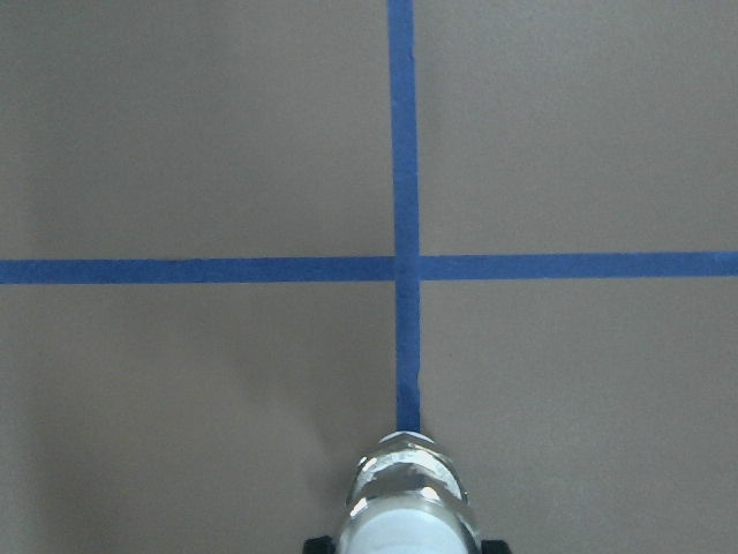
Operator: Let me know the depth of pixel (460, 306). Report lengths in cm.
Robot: 21.7 centimetres
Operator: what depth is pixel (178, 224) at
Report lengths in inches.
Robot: 8.5 inches
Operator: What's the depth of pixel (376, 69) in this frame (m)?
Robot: 0.210 metres
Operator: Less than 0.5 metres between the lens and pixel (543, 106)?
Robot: yes
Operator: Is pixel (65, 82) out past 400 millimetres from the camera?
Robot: no
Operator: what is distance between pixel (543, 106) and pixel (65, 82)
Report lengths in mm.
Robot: 191 millimetres
